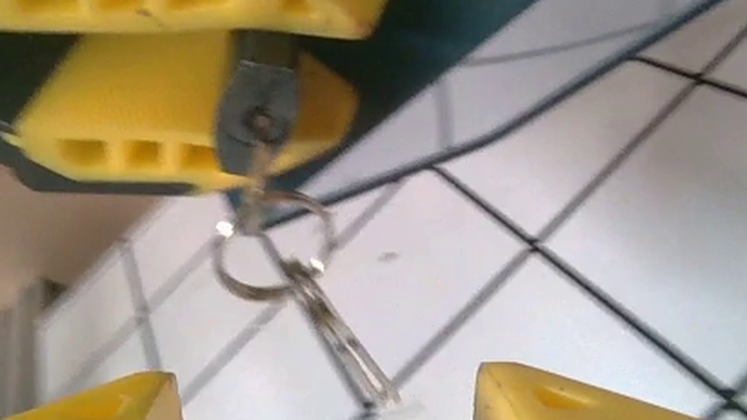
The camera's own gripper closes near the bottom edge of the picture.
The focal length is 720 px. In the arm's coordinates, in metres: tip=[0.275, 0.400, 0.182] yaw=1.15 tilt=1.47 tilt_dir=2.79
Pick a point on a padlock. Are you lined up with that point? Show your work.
Padlock: pixel (258, 113)
Spot straight below the gripper: below the picture
Offset right in the picture: about 0.004 m
Offset up in the picture: about 0.042 m
Picture right, in the arm's axes = (cos(yaw), sin(yaw)) = (cos(1.15), sin(1.15)) = (0.408, 0.913)
Picture up, in the arm's axes = (-sin(yaw), cos(yaw)) = (-0.913, 0.408)
Move = offset right * picture right + offset up * picture up = 0.004 * (0.408, 0.913) + 0.042 * (-0.913, 0.408) = (-0.037, 0.021) m
Target = tip + move = (0.275, 0.400) + (-0.037, 0.021) = (0.238, 0.421) m
Length of the move = sqrt((-0.037)^2 + 0.021^2) = 0.043 m
Lined up (within 0.02 m)? 0.043 >= 0.02, so no
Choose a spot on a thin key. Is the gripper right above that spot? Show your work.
Thin key: pixel (338, 331)
Spot straight below the gripper: below the picture
Offset right in the picture: about -0.104 m
Offset up in the picture: about 0.175 m
Picture right, in the arm's axes = (cos(yaw), sin(yaw)) = (cos(1.15), sin(1.15)) = (0.408, 0.913)
Picture up, in the arm's axes = (-sin(yaw), cos(yaw)) = (-0.913, 0.408)
Move = offset right * picture right + offset up * picture up = -0.104 * (0.408, 0.913) + 0.175 * (-0.913, 0.408) = (-0.202, -0.024) m
Target = tip + move = (0.275, 0.400) + (-0.202, -0.024) = (0.073, 0.376) m
Length of the move = sqrt((-0.202)^2 + (-0.024)^2) = 0.203 m
Lined up (within 0.02 m)? 0.203 >= 0.02, so no
